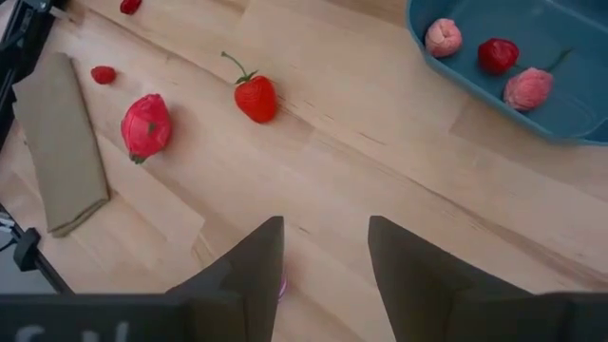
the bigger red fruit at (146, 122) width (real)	5.0 cm.
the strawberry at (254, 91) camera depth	27.8 cm.
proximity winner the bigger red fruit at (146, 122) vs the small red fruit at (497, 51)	The small red fruit.
